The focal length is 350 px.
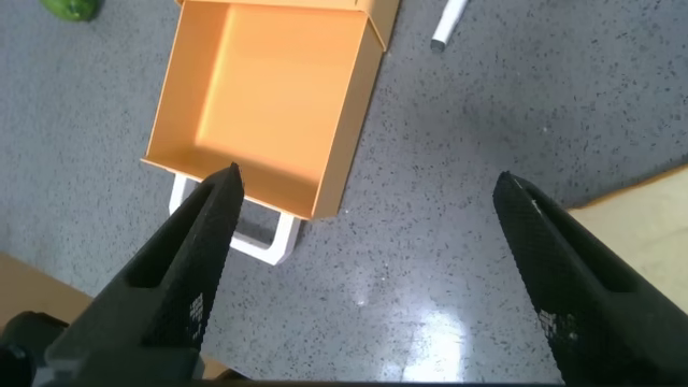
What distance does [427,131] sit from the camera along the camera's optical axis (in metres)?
0.315

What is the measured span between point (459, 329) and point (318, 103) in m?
0.247

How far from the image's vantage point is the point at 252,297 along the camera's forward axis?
36.7 centimetres

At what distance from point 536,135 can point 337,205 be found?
0.181m

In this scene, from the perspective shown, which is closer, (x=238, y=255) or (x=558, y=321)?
(x=558, y=321)

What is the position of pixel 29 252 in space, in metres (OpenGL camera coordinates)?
(-0.445, -0.078, -0.493)

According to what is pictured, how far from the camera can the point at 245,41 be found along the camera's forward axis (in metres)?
0.384

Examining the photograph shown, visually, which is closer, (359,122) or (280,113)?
(359,122)

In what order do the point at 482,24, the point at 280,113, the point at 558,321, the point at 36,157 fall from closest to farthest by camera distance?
1. the point at 558,321
2. the point at 482,24
3. the point at 280,113
4. the point at 36,157

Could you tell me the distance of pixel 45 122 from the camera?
0.497 meters

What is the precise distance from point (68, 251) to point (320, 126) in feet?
1.295

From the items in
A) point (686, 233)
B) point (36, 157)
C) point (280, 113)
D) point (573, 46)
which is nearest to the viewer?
point (686, 233)

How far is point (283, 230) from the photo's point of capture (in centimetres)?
32.1

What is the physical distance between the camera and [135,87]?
44.0 centimetres

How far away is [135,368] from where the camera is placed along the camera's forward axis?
60 mm

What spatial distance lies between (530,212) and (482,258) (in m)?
0.210

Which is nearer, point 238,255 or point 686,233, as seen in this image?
point 686,233

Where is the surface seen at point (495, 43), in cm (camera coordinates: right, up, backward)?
(13.3, 13.3, -30.0)

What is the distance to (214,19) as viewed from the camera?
0.371 m

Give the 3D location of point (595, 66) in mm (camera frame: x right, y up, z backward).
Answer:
(201, 104, -274)

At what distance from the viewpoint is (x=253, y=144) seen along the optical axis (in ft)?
1.231

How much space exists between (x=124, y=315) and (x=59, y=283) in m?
0.597
